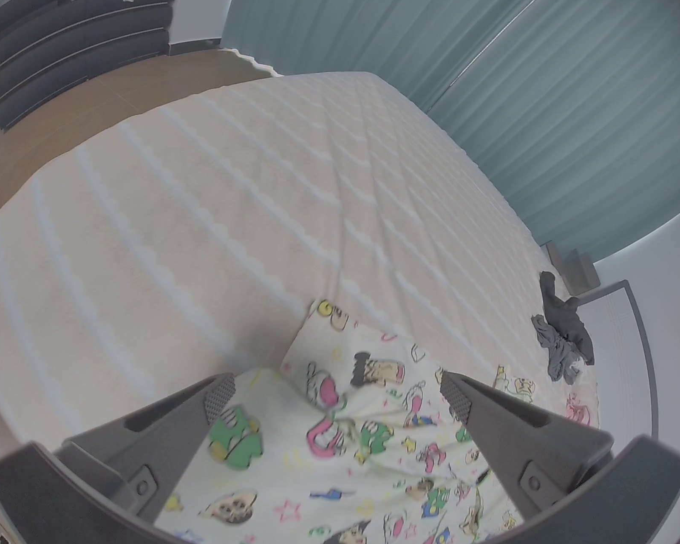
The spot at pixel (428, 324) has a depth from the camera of 32 cm.
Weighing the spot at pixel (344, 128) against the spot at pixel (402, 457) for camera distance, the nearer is the spot at pixel (402, 457).
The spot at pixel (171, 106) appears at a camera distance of 26 cm.
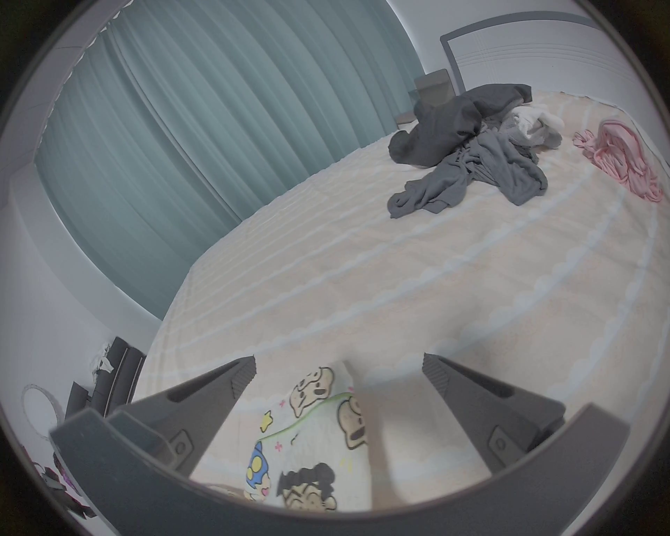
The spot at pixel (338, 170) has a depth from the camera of 65 cm.
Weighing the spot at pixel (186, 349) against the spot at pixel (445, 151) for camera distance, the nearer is the spot at pixel (445, 151).
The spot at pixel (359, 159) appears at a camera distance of 64 cm.
